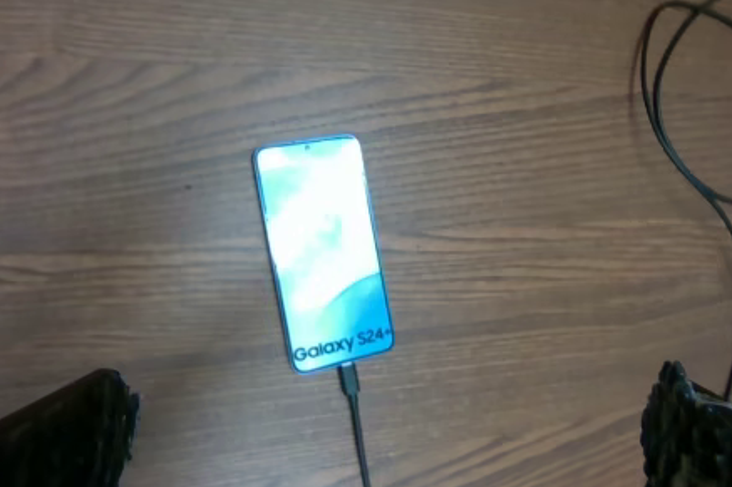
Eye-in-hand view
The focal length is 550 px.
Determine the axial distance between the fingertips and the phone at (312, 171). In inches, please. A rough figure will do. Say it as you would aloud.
Eleven inches
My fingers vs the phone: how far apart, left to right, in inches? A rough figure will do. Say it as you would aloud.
Left: two inches
